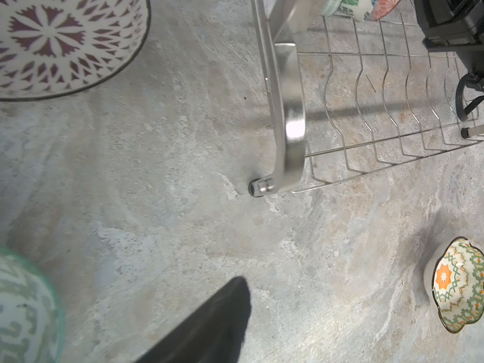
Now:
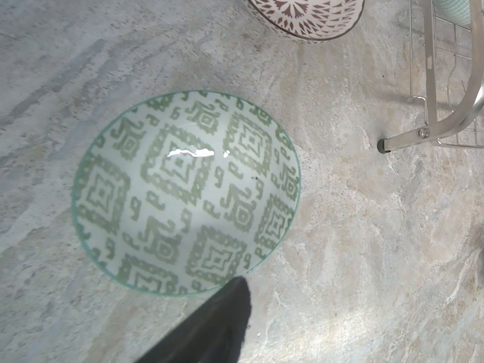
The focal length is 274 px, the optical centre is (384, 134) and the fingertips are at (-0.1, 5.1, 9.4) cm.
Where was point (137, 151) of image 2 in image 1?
out of view
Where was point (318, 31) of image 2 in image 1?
[102, 68]
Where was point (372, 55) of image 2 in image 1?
[223, 74]
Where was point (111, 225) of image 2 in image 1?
out of view
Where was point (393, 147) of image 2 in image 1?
[271, 184]
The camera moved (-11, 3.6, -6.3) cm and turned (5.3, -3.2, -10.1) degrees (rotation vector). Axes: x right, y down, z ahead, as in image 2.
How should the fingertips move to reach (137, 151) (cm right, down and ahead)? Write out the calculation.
In image 1: out of view, so can't triangulate
Estimated depth ≈ 17.4 cm
Right of the camera = (x - centre x) · depth / focal length = (137 - 384) · 17.4 / 274 = -15.7 cm
Down from the camera = (y - centre y) · depth / focal length = (151 - 134) · 17.4 / 274 = 1.1 cm
From the fingertips = (right, down, depth) - fingertips = (-15.7, 1.1, 17.4) - (-0.1, 5.1, 9.4) = (-15.6, -4.0, 8.0) cm
If I closed now, would that point be between the fingertips? no
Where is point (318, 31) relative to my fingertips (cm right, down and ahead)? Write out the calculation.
In image 1: (102, 68)
Lens distortion: small
With the camera's turn undone = (102, 68) rotated by (-5.3, 3.2, 10.1) degrees = (150, 54)
Shift in x = 150 - 318 = -168 px
Pixels from centre = 150 - 384 = -234 px
Depth = (focal length · move right - pixels from centre · move ahead) / shift = (274 · (-11) - (-234) · (-6.3)) / (-168) = (-3014 - 1474.2) / (-168) = -4488.2 / (-168) = 26.7 cm
Right of the camera ≈ -6.4 cm
Down from the camera ≈ -9.4 cm
From the fingertips = (right, down, depth) - fingertips = (-6.4, -9.4, 26.7) - (-0.1, 5.1, 9.4) = (-6.3, -14.5, 17.3) cm
If I closed now, would that point be between the fingertips? no
